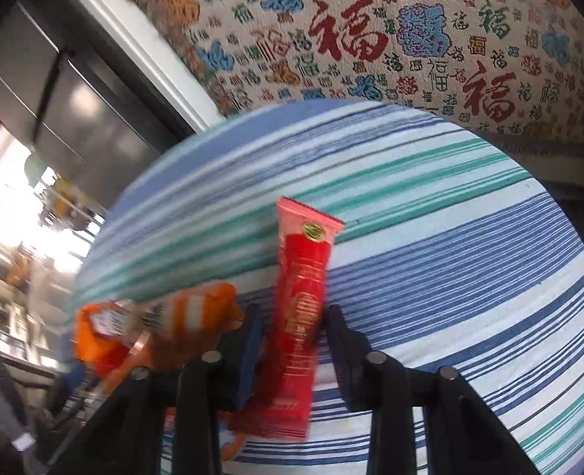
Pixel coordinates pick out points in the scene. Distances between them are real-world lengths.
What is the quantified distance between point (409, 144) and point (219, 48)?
37.1 cm

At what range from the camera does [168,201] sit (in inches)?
8.99

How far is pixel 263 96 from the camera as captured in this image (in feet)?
1.351

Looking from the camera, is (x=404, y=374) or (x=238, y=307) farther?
(x=238, y=307)

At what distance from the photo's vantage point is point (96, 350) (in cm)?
11.1

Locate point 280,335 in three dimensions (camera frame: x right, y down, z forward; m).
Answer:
(-0.005, 0.044, 0.105)

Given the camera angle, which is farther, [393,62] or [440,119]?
[393,62]

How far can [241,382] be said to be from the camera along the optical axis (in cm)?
6.9

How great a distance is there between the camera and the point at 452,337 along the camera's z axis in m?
0.094

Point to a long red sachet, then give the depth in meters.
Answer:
(301, 320), 0.107 meters

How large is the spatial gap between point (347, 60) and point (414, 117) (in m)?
0.239

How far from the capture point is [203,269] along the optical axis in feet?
0.555

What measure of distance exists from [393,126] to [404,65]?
0.811ft

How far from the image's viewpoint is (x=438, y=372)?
65 mm

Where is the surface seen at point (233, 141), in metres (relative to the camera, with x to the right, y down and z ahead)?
(-0.060, -0.099, 0.235)

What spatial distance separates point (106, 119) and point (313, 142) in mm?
643

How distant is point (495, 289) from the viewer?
94 mm

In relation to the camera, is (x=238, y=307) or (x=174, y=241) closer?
(x=238, y=307)
